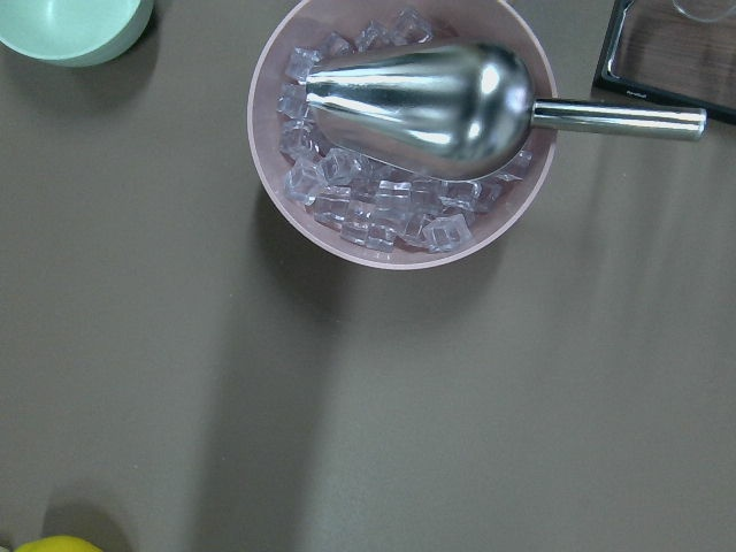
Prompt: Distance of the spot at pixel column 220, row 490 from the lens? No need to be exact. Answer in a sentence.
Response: It's 17 inches away.

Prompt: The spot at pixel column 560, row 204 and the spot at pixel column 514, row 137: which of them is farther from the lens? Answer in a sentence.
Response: The spot at pixel column 560, row 204 is deeper.

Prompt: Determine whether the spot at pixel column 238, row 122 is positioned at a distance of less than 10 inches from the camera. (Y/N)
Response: N.

